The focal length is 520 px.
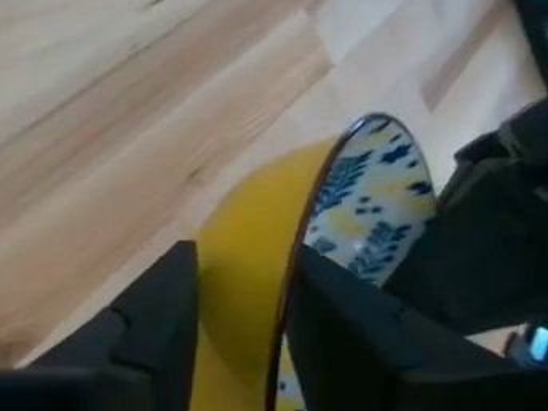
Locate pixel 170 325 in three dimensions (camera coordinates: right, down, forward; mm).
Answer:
(-14, 16, 69)

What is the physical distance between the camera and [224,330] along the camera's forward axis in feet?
0.32

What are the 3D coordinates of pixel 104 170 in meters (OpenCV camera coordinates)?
(-0.079, -0.016, 0.232)

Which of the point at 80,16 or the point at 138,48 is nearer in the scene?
the point at 80,16

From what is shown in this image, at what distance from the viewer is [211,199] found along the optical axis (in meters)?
0.28

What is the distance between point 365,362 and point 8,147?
7.28 inches

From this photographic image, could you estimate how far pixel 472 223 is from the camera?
0.17 metres

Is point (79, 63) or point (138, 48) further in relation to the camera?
point (138, 48)

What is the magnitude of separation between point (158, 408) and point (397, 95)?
0.37 metres

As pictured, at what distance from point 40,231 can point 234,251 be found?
14.0 centimetres

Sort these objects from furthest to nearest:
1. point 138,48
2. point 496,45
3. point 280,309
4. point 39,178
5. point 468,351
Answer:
point 496,45 > point 138,48 > point 39,178 > point 280,309 > point 468,351

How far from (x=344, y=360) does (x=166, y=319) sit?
0.03 metres

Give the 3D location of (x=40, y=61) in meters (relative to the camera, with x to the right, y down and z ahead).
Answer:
(-0.102, -0.063, 0.212)

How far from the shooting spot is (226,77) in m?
0.29

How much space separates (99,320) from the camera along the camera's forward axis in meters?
0.07

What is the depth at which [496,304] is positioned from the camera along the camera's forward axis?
0.545 ft

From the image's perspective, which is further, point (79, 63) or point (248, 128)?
point (248, 128)

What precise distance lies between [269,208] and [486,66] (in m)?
0.46

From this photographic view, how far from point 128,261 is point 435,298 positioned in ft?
0.45

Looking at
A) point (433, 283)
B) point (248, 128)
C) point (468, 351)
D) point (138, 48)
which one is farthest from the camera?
point (248, 128)

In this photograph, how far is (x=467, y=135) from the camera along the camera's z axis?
0.47 m

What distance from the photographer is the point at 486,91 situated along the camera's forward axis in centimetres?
49.9

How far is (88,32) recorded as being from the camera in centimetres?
22.9
